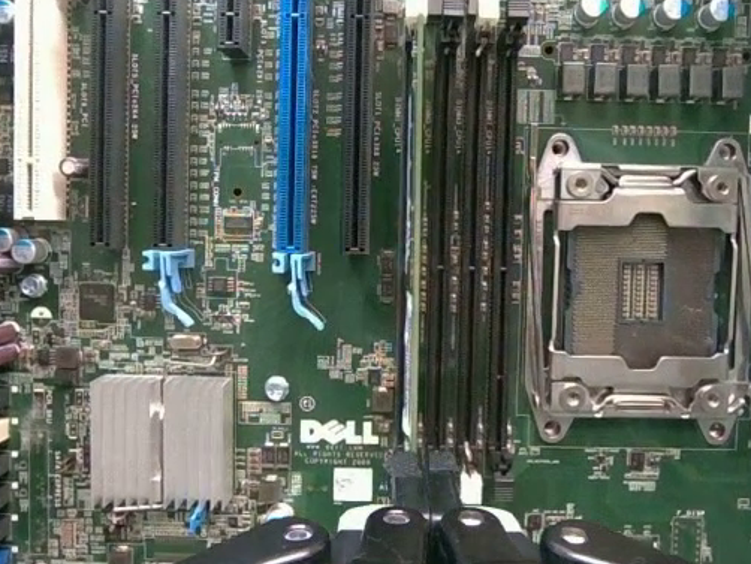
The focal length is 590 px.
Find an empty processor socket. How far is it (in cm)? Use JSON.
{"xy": [644, 286], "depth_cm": 19.7}
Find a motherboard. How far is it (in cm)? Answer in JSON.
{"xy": [243, 334], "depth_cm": 19.9}
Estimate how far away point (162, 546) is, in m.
0.201
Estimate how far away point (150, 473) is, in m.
0.191
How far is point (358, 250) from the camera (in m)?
0.191
